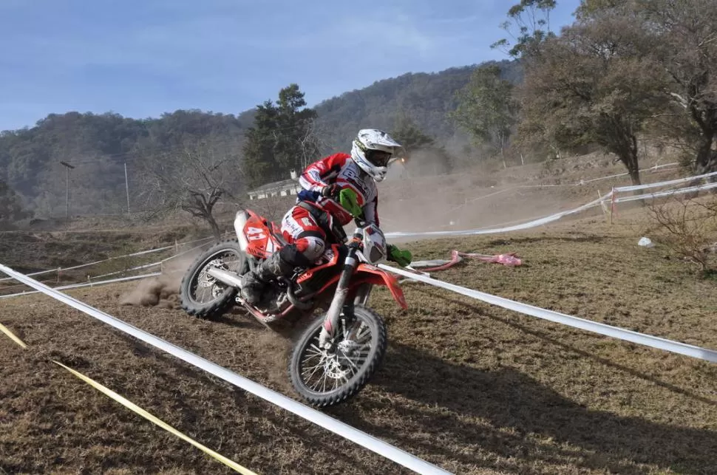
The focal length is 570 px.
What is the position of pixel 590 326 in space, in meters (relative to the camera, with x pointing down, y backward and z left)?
(0.83, -5.38, -2.18)

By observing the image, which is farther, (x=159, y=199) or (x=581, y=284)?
(x=159, y=199)

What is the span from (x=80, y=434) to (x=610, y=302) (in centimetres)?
811

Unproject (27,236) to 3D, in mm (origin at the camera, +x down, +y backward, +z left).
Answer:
(-94, -36531, 21026)

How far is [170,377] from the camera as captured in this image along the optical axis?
5039 millimetres

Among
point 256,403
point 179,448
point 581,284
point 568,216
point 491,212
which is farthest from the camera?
point 491,212

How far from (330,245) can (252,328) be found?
1.61 m

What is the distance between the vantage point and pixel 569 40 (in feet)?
102

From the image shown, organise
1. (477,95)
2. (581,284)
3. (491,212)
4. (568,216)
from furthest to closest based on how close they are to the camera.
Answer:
(477,95) → (491,212) → (568,216) → (581,284)

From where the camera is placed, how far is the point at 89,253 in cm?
3538

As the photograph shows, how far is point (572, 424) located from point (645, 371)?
2.10 m

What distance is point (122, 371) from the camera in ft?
16.2

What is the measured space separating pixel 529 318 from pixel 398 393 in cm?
334

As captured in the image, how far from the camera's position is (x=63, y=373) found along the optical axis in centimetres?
470

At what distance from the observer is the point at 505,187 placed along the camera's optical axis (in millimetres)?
47250

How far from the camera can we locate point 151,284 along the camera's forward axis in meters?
7.82

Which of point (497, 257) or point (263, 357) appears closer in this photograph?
point (263, 357)

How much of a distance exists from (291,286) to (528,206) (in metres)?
34.9

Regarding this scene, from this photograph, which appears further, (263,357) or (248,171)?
(248,171)

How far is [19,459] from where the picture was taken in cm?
360

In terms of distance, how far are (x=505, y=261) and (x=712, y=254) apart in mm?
5768

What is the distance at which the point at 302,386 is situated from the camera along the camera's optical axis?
506 cm

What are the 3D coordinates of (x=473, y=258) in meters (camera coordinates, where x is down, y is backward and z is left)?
(0.41, -10.88, -2.18)
